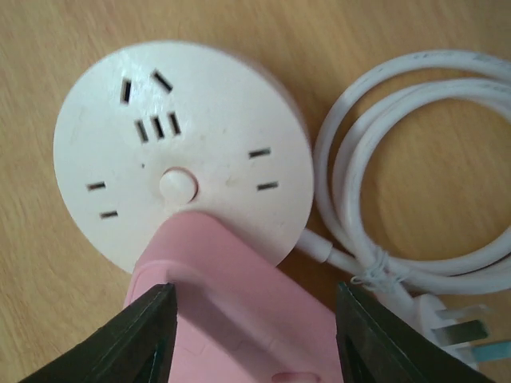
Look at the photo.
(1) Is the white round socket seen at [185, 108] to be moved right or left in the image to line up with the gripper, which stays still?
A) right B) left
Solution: A
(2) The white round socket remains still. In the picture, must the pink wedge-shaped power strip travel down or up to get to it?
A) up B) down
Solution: A
